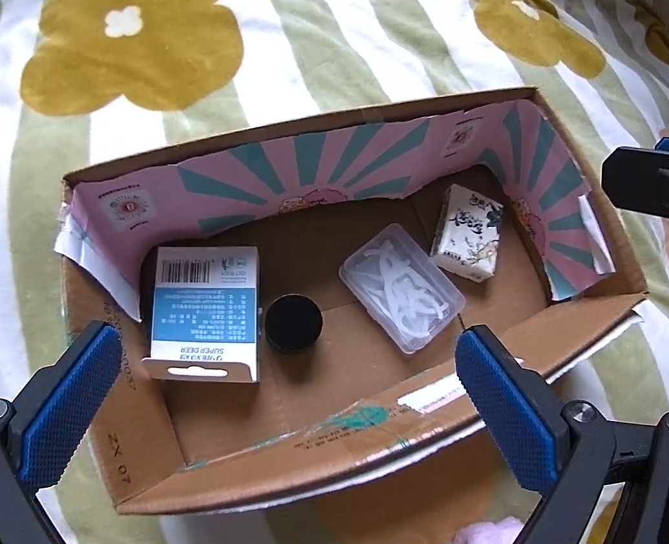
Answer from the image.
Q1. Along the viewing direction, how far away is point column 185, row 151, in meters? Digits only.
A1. 0.178

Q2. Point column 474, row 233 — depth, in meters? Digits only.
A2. 0.272

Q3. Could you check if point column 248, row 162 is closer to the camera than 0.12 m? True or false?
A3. false

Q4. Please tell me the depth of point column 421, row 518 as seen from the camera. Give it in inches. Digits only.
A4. 8.5

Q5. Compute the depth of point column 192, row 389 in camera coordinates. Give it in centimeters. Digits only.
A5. 22.1

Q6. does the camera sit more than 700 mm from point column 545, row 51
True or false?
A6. false

